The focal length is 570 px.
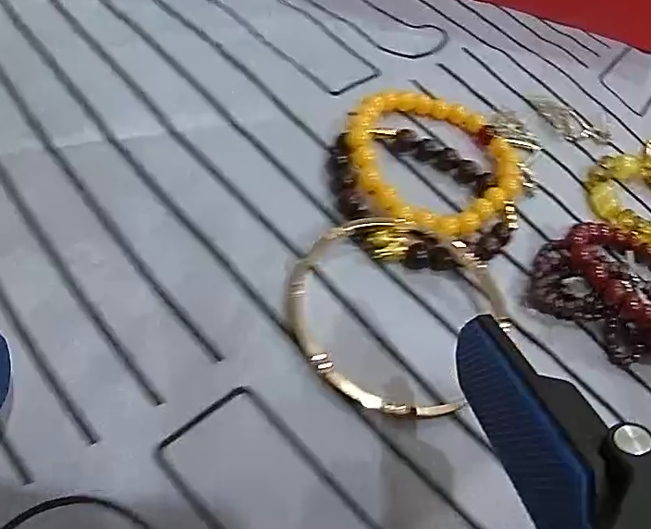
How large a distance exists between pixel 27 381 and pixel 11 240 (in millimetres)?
43

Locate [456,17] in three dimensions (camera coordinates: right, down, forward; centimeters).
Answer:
(6.6, -11.5, 25.0)

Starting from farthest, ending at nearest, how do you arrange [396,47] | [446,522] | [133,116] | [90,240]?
[396,47] > [133,116] > [90,240] > [446,522]

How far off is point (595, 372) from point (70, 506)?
148 millimetres

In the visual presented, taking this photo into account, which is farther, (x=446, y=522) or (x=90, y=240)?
(x=90, y=240)

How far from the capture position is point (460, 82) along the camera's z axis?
22.2 cm

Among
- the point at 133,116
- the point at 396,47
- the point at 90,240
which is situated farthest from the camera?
the point at 396,47

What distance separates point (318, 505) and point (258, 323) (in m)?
0.050

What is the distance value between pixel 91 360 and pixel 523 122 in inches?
7.15

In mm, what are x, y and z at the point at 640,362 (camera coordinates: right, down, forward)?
(105, 36, 167)

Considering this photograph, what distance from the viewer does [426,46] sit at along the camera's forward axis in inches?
9.08

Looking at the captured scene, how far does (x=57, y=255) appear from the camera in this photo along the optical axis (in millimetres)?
144

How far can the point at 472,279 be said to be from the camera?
0.171 m

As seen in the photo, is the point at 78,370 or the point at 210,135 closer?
the point at 78,370

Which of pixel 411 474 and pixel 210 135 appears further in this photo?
pixel 210 135

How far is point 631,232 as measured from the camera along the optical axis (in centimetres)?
19.1

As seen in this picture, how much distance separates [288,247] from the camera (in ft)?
0.535

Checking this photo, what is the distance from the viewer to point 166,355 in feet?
0.452

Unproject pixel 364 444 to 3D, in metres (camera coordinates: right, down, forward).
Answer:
(0.011, 0.045, 0.136)

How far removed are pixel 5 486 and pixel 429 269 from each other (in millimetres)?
129

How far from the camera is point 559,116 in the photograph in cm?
22.4

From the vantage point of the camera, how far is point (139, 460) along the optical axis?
0.122 m
